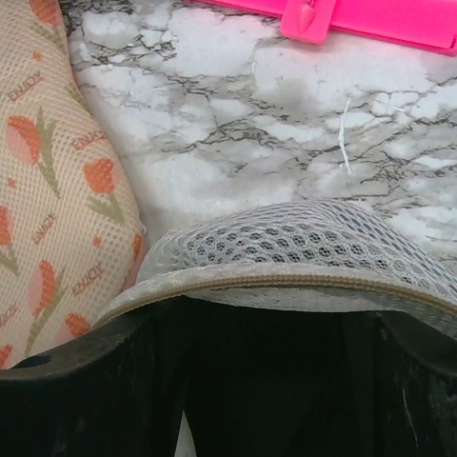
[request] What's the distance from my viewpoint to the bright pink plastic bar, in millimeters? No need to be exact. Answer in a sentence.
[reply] From the viewpoint of this photo, the bright pink plastic bar is 205 millimetres away.
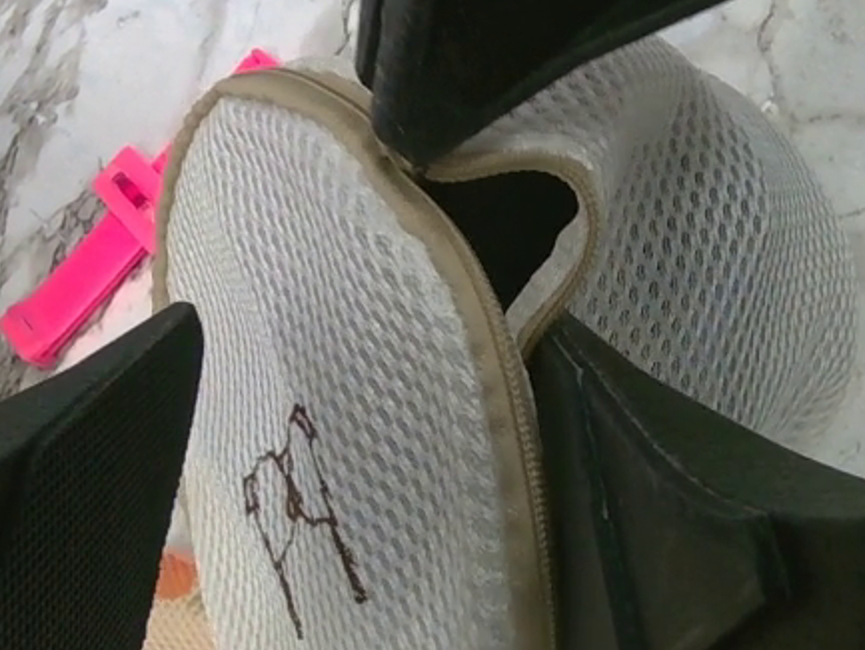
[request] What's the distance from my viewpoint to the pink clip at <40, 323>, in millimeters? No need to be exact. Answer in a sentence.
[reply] From the viewpoint of this photo, the pink clip at <40, 323> is 352 millimetres away.
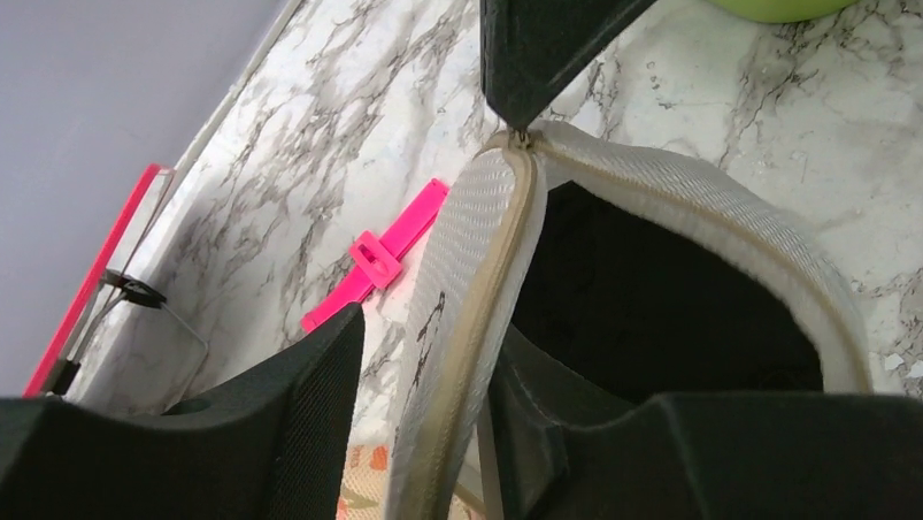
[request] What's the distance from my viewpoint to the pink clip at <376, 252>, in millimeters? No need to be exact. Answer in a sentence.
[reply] From the viewpoint of this photo, the pink clip at <376, 252> is 387 millimetres away.
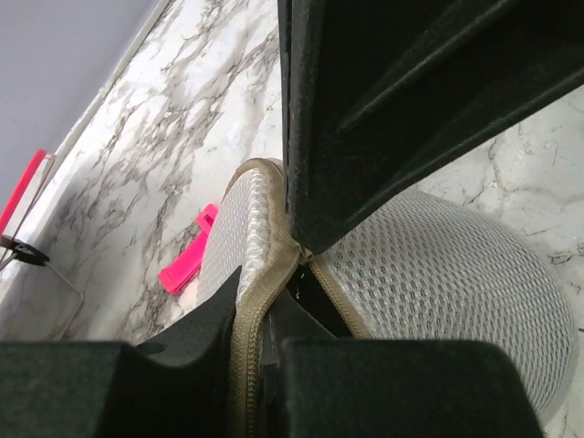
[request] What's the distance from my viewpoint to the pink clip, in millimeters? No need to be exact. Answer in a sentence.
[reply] From the viewpoint of this photo, the pink clip is 391 millimetres away.
